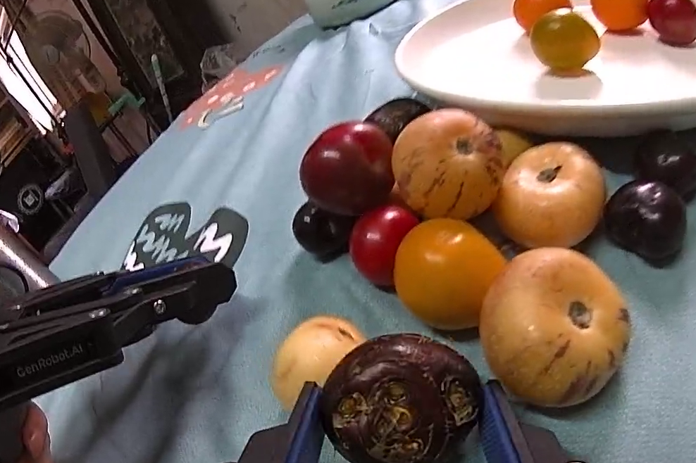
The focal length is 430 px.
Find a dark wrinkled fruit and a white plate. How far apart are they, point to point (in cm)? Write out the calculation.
Dark wrinkled fruit: pixel (401, 402), depth ≈ 10.5 cm
White plate: pixel (467, 56), depth ≈ 28.2 cm
Offset in the image plane ≈ 20.0 cm
Depth offset = 28.2 - 10.5 = 17.7 cm
Total distance = √(offset in the image plane² + depth offset²) = √(20.0² + 17.7²) = 26.7 cm
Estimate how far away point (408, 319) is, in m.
0.168
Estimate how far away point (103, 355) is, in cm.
11.7
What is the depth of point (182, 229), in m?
0.290
